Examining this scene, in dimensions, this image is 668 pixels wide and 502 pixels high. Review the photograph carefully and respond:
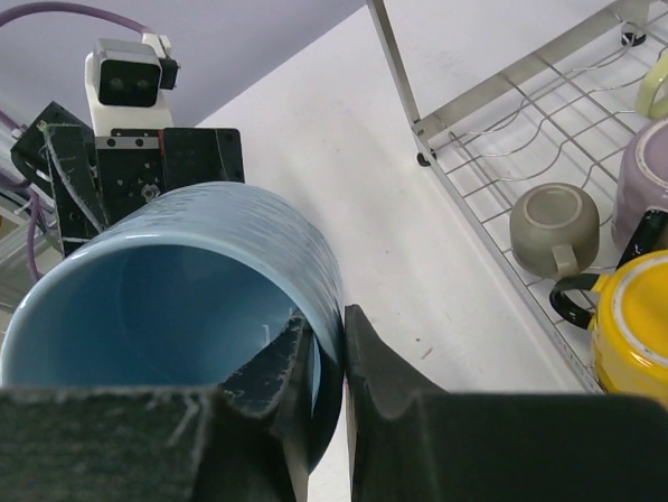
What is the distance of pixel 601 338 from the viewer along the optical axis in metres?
0.251

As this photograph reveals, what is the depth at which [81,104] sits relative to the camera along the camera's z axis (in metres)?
0.791

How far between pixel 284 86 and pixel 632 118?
1.714ft

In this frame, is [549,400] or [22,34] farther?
[22,34]

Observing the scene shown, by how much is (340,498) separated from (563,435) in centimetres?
39.8

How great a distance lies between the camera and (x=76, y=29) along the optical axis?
71.3 cm

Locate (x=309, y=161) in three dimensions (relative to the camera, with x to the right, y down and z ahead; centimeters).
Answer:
(-3.5, -12.7, 62.5)

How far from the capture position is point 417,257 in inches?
18.38

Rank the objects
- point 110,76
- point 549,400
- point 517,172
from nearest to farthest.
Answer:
point 549,400, point 110,76, point 517,172

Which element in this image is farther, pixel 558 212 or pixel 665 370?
pixel 558 212

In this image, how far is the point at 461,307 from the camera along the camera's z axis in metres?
0.417

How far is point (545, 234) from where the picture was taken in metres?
0.316

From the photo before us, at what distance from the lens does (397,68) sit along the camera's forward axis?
1.377 feet

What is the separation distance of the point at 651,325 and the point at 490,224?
23.4 centimetres

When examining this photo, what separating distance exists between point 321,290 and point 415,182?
0.418m

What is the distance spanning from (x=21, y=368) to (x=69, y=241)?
20.9 centimetres

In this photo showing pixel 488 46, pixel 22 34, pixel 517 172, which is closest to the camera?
pixel 517 172

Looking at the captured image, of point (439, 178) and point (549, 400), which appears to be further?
point (439, 178)

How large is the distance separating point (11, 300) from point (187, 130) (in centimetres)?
83.4

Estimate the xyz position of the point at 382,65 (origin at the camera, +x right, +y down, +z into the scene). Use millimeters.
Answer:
(74, -283, 669)

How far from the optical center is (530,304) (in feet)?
1.273

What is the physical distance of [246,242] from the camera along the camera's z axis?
115mm

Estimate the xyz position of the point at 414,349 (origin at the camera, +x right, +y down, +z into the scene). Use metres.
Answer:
(0.077, 0.094, 0.416)
